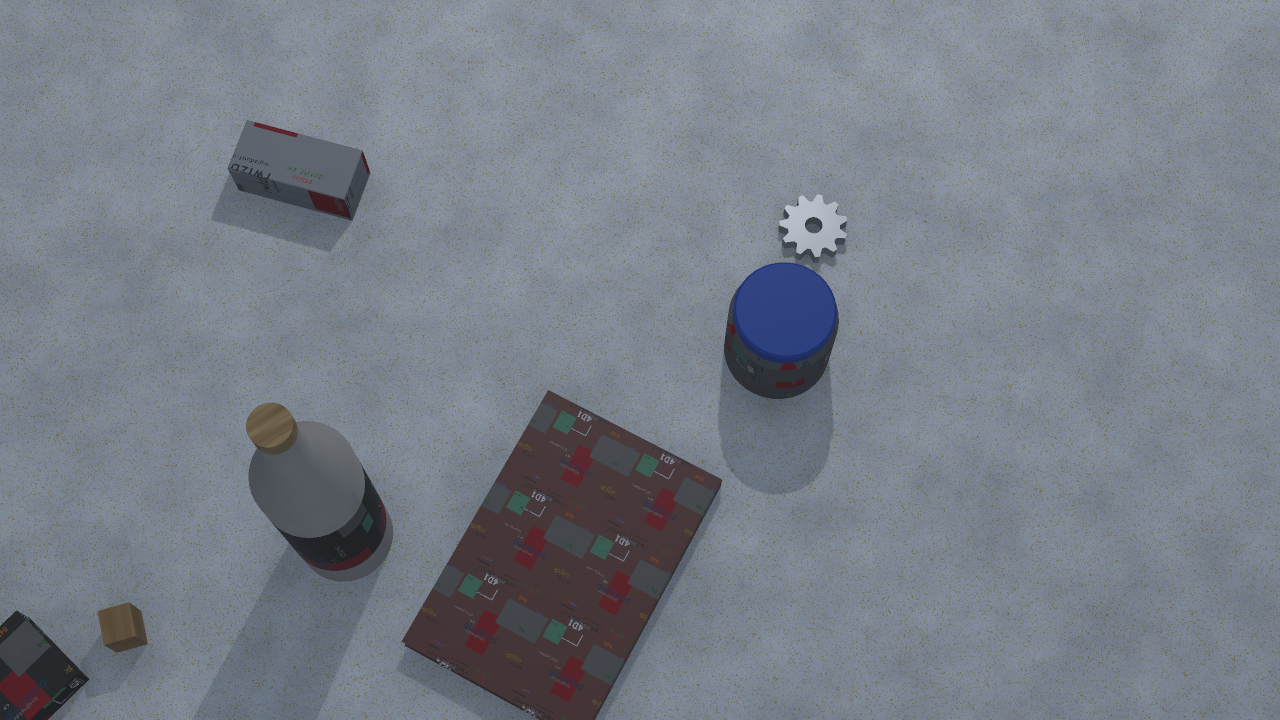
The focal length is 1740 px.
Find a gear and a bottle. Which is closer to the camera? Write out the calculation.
Gear: at (817, 217), depth ≈ 146.8 cm
Bottle: at (317, 494), depth ≈ 118.6 cm
Compare the depths: 118.6 < 146.8
Closer: bottle
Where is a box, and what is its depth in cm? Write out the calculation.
Pixel: (299, 170)
Endpoints: (234, 152), (364, 187)
Size in the image = sqrt((364 - 234)^2 + (187 - 152)^2) = 135 px
Real size ≈ 11.1 cm
Depth = focal length * real size / size in the image = 1740 * 11.1 / 135 = 143.1 cm
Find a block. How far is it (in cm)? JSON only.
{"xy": [122, 627], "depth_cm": 133.3}
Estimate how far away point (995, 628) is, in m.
1.367
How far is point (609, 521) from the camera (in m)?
1.376
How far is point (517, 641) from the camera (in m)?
1.345
